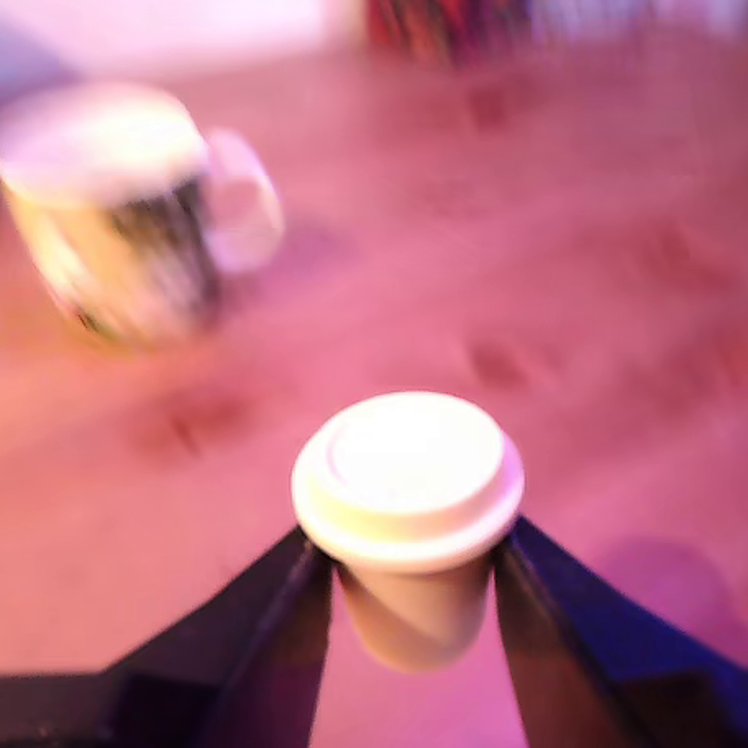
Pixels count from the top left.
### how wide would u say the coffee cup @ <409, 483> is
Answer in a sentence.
The coffee cup @ <409, 483> measures 1.2 inches across.

